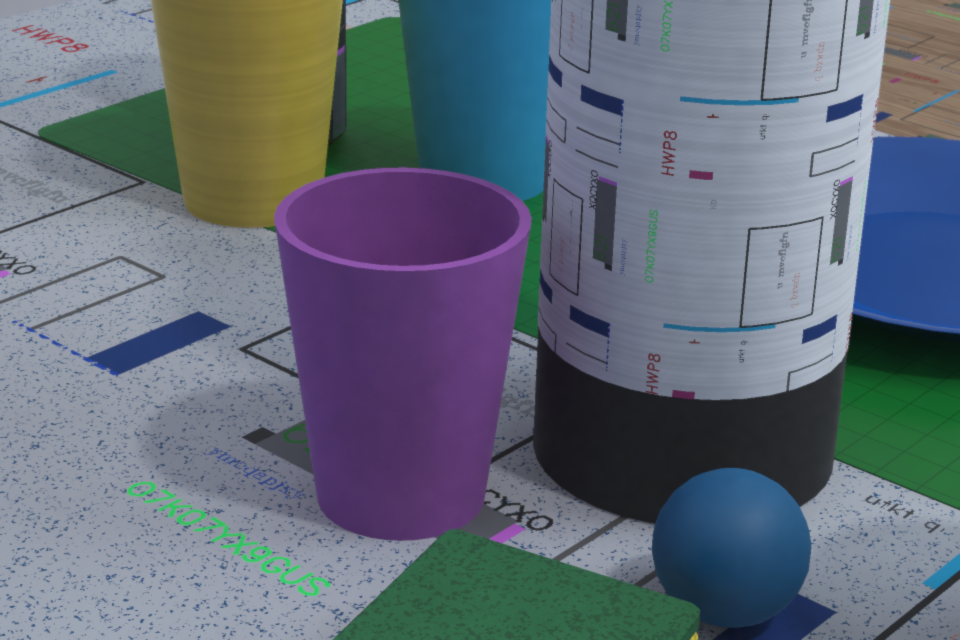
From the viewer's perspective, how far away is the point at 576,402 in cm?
54.1

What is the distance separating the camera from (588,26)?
49.6 cm

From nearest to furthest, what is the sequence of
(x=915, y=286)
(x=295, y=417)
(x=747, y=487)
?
(x=747, y=487) < (x=295, y=417) < (x=915, y=286)

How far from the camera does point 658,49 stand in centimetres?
48.4

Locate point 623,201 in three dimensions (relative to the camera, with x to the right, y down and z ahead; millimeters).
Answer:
(37, -30, 506)

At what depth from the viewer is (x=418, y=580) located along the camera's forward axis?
0.473 metres

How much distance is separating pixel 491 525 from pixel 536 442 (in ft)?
0.129

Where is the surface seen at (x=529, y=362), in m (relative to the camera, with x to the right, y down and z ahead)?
(0.016, 0.013, 0.626)

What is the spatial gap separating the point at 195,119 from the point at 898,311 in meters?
0.251

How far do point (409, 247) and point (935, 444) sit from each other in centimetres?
16.8

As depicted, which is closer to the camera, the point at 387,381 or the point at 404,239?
the point at 387,381

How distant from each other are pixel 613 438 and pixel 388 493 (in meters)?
0.063

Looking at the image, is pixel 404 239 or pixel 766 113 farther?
pixel 404 239

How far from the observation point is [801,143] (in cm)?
49.5

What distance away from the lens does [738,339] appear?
0.515m

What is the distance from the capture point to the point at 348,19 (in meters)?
0.932

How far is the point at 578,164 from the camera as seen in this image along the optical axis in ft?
1.684
